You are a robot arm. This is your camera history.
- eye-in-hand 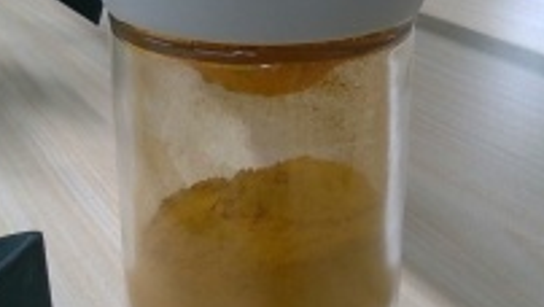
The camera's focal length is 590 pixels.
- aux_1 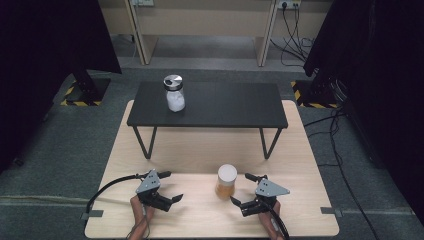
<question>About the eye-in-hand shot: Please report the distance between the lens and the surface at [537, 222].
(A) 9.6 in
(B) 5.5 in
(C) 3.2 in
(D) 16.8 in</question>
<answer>A</answer>
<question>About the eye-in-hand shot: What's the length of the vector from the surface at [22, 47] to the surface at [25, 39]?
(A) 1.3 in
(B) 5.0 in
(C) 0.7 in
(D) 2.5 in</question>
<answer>C</answer>
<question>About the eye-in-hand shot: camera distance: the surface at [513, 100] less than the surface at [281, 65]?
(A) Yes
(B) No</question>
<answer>B</answer>
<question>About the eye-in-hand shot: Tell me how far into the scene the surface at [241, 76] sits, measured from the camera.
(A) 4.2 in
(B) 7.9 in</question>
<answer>A</answer>
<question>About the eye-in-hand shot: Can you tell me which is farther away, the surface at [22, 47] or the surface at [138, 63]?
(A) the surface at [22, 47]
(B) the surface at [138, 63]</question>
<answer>A</answer>
